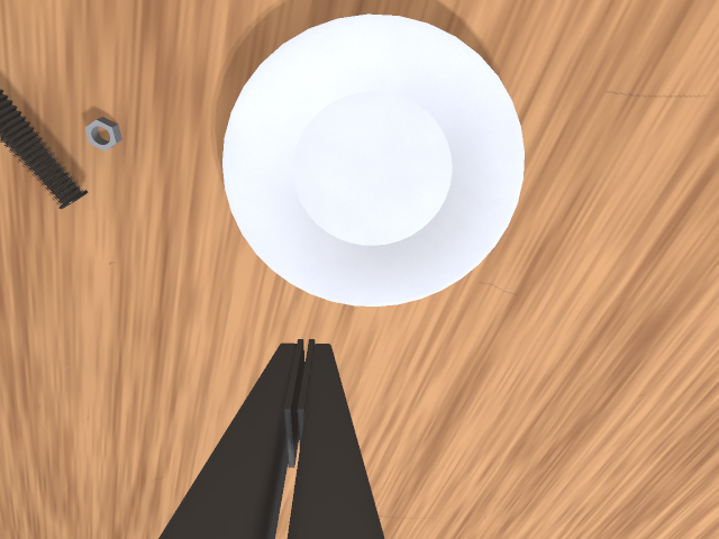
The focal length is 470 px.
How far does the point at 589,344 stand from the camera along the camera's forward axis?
28.9 cm

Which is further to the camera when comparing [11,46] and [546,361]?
[546,361]

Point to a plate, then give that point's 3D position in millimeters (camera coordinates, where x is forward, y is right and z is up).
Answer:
(373, 160), at (229, 7, 53)

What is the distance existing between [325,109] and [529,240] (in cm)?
12.8

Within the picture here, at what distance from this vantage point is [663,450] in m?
0.337

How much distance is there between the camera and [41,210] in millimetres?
249

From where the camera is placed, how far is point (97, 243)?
0.848 ft

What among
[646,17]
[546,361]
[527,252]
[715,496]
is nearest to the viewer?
[646,17]

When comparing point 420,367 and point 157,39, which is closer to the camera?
point 157,39

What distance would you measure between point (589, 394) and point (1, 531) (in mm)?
484

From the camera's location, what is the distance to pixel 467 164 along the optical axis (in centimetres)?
22.5

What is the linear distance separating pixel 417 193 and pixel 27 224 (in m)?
0.209

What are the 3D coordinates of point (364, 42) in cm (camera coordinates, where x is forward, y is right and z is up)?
(19.4, 0.2, 9.4)

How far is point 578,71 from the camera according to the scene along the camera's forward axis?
21.1cm

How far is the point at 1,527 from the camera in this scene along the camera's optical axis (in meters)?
0.395

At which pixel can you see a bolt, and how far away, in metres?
(35, 154), 0.217 metres

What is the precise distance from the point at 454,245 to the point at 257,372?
15.2 centimetres

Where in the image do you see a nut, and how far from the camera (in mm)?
[98, 138], 226 mm

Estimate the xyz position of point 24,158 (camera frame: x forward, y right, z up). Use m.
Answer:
(0.216, -0.154, 0.051)

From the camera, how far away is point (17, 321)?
0.286 m
